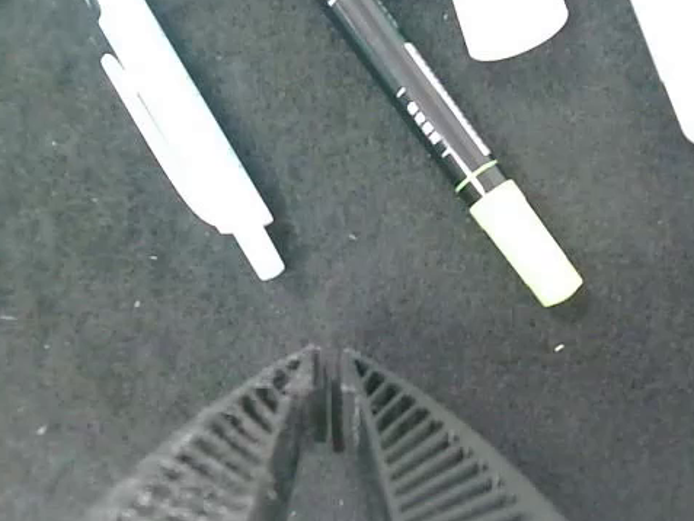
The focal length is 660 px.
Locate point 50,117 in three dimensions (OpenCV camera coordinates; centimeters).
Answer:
(-6.6, -3.2, 15.0)

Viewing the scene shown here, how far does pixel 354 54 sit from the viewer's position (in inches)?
5.72

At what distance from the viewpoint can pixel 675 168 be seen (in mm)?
137

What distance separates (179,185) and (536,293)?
80 millimetres

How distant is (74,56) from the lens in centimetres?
15.0

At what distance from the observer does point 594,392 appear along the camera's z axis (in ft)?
0.44

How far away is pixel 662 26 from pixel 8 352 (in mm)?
156

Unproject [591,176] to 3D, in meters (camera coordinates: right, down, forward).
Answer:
(0.052, -0.018, 0.138)

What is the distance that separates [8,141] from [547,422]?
0.13m

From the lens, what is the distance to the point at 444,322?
0.14 metres

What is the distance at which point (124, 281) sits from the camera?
147 mm

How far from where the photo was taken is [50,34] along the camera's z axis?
0.496 ft

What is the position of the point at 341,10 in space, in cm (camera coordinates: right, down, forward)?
(-0.1, -5.3, 14.2)

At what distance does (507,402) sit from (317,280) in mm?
48

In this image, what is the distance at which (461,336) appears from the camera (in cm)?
13.9

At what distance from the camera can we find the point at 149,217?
146 millimetres

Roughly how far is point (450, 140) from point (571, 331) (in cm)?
4.7
